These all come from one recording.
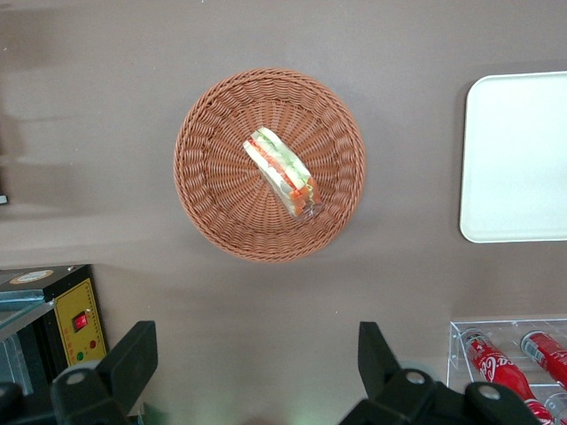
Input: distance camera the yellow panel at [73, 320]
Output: 56.9 centimetres
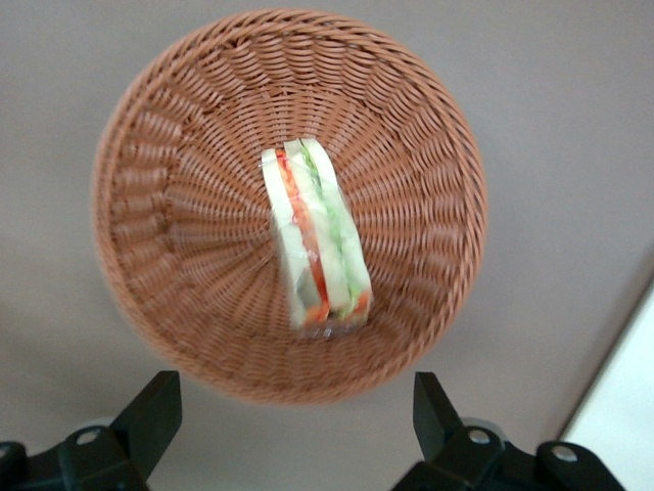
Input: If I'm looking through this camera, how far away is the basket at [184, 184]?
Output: 33.5 centimetres
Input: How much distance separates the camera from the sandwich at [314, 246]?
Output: 24.3 centimetres
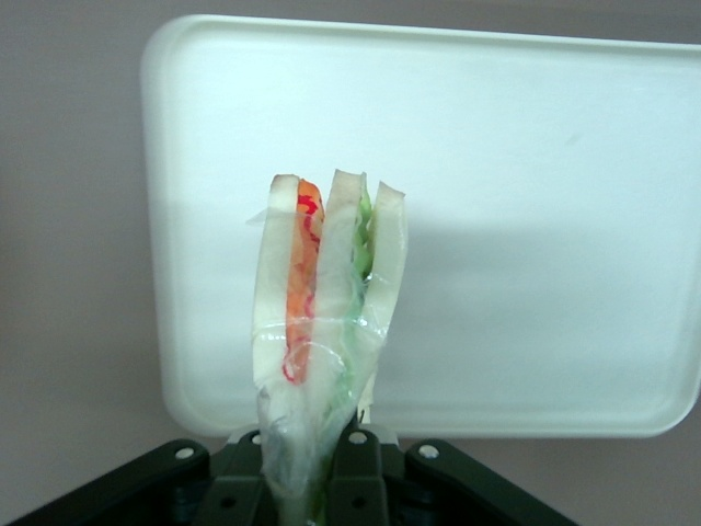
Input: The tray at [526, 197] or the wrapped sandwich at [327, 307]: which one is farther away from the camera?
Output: the tray
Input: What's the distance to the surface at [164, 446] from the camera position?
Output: 11.0 centimetres
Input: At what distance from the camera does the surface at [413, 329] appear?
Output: 29.9 centimetres
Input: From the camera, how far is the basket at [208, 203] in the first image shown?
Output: 57.5 centimetres
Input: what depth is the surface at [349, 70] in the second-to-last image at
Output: 29.6 centimetres
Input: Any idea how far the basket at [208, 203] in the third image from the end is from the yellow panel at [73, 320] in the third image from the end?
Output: 29.8 centimetres
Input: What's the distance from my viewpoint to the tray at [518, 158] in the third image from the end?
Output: 55.0 centimetres
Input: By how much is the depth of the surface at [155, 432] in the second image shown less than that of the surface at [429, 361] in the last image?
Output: 17.8 centimetres
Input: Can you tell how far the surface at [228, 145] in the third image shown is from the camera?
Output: 26.5 centimetres
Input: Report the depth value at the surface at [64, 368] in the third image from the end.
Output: 54.7 centimetres
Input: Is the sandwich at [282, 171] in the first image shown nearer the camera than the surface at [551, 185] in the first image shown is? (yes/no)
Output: yes
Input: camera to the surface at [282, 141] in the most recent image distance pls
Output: 26.6 centimetres
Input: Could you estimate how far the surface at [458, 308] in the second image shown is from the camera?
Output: 30.0 centimetres
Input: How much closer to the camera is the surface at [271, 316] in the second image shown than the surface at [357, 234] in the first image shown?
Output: 24.3 centimetres
